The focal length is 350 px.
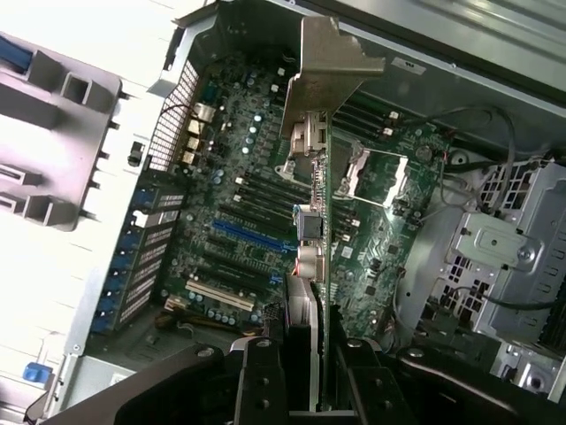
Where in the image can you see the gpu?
(317, 220)

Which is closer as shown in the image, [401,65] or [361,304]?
[401,65]

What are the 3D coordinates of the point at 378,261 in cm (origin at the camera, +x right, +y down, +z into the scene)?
(12.1, 5.6, 43.5)

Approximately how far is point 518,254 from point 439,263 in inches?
4.09

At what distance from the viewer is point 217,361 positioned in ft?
0.318

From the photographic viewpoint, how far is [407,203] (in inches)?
16.67

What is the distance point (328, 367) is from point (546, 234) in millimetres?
356

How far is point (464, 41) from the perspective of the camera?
0.450 metres

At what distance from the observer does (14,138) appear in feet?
1.421

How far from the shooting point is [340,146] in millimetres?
425

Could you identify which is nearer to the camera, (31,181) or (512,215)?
(512,215)

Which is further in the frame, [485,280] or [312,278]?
[485,280]

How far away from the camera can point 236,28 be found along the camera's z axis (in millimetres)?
348

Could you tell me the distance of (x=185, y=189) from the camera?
416 millimetres

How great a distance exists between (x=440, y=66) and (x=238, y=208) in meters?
0.260

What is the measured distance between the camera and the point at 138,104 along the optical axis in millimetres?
439

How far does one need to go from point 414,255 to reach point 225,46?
332mm

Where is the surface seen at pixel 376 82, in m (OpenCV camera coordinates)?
(0.103, -0.147, 0.381)
